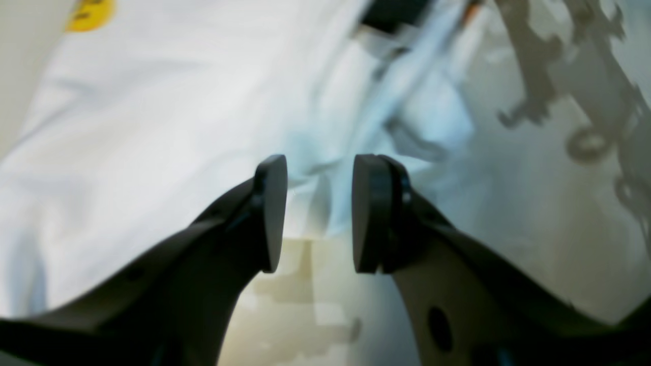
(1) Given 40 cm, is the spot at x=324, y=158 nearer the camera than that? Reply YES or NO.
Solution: YES
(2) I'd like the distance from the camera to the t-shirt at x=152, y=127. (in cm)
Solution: Approximately 17.3 cm
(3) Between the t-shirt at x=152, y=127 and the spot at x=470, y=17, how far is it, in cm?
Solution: Approximately 22.9 cm
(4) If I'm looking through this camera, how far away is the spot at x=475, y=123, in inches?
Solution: Approximately 7.9 in
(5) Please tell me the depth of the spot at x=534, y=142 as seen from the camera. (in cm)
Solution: Approximately 20.5 cm
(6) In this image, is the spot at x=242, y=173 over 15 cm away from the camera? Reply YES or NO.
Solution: YES
